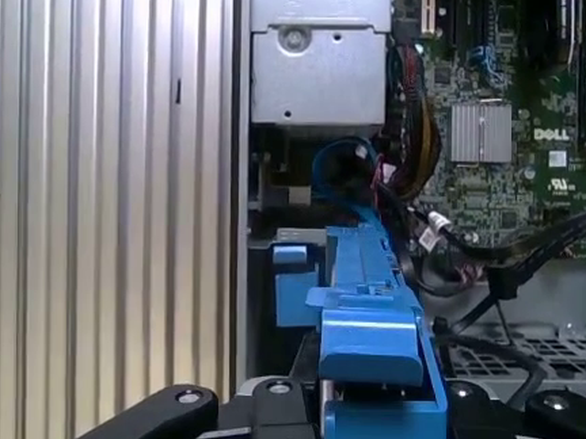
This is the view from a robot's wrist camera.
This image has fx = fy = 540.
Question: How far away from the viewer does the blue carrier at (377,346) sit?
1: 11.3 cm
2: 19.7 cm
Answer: 1

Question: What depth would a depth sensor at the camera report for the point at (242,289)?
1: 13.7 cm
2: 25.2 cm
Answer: 2

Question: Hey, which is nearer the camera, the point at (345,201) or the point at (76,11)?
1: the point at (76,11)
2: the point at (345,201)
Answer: 2

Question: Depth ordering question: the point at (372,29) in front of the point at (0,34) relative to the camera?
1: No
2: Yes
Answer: 2

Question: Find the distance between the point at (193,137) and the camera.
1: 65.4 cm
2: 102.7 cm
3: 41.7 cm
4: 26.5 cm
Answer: 3

